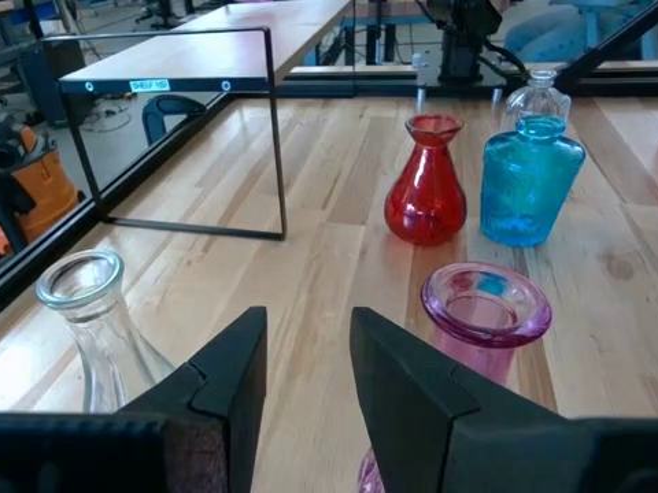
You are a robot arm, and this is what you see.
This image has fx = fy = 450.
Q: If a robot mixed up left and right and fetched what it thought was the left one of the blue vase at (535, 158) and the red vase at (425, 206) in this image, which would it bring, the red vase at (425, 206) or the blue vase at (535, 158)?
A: The blue vase
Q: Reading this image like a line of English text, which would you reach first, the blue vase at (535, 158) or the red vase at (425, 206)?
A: The red vase
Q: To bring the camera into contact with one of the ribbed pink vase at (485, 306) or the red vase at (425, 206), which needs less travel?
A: The ribbed pink vase
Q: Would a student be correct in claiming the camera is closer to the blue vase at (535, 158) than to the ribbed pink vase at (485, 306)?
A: No
